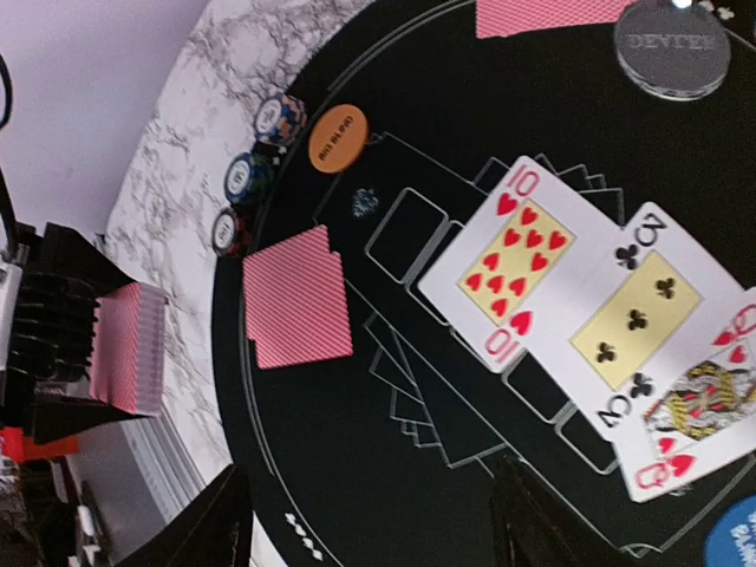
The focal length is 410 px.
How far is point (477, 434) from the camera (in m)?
0.18
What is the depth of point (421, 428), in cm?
20.4
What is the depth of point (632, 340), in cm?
14.8
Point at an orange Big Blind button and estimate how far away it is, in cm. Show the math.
Position in the image: (339, 132)
Edges: (317, 169), (357, 109)
Size in pixels = sqrt((357 - 317)^2 + (169 - 109)^2) = 72 px
Real size: about 4.8 cm
Distance = focal length * real size / size in pixels = 410 * 4.8 / 72 = 27.3 cm
